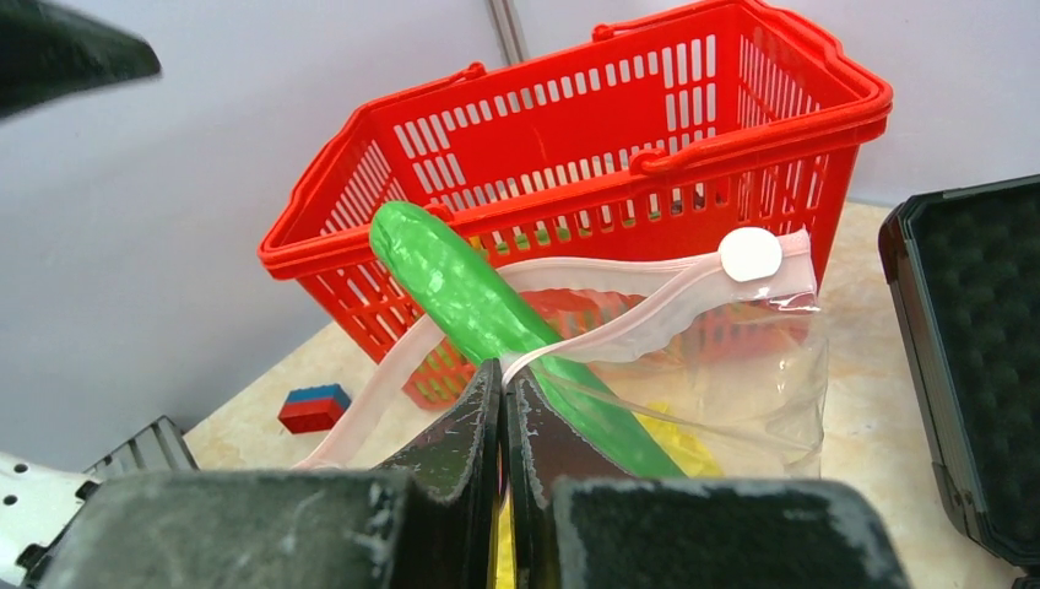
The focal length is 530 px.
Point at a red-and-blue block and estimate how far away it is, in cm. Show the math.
Position in the image: (315, 405)
Opposite edges: (311, 388), (317, 431)
Span in pixels = sqrt((317 - 311)^2 + (431 - 388)^2) = 43 px
True span ≈ 4.7 cm
Distance from the camera = focal length * true span / span in pixels = 530 * 4.7 / 43 = 57.9 cm
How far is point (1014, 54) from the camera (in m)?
0.471
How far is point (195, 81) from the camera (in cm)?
60.4
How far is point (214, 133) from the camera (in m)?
0.632
